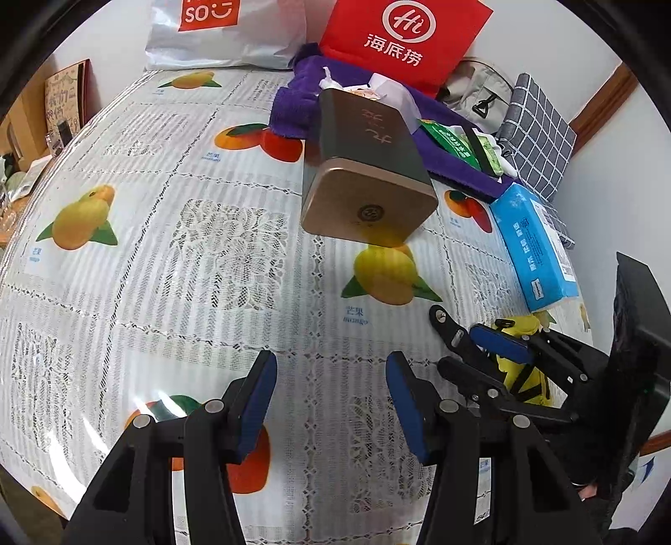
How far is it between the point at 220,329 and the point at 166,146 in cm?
17.4

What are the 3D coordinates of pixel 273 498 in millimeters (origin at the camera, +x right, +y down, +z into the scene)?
(-31, 112, 103)

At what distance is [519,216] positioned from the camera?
0.805ft

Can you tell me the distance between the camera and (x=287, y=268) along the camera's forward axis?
0.161 metres

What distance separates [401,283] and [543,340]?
126 mm

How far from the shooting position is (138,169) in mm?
150

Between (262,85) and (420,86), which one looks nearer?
(262,85)

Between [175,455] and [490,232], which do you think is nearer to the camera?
[175,455]

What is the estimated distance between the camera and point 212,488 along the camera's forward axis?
0.139ft

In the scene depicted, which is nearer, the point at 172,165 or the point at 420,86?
the point at 172,165

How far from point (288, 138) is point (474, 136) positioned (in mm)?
284

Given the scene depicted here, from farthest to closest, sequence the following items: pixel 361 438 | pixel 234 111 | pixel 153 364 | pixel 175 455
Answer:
pixel 234 111 > pixel 361 438 > pixel 153 364 > pixel 175 455

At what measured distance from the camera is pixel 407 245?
0.673 feet

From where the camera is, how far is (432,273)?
20.4 centimetres

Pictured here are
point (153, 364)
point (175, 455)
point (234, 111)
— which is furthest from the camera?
point (234, 111)

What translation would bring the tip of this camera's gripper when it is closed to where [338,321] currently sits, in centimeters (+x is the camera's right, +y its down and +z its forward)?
(0.4, -1.6, 2.7)

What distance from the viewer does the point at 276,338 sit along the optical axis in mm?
141

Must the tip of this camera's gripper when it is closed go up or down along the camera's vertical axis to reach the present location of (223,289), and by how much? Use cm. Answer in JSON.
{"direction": "up", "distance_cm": 3.6}

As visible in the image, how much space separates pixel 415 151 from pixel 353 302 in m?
0.117

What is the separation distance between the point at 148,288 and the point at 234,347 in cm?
6.5

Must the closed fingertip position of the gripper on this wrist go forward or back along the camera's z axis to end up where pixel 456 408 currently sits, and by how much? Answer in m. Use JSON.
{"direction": "back", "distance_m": 0.058}

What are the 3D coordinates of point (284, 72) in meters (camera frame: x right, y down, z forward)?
(-0.071, -0.330, 0.281)

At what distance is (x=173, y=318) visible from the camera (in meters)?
0.125

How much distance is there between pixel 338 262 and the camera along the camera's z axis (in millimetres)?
176

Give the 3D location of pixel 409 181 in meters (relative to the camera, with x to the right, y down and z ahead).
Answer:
(0.047, -0.066, 0.140)

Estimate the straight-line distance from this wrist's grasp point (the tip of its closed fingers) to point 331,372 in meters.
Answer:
0.018

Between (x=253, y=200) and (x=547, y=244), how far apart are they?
308mm
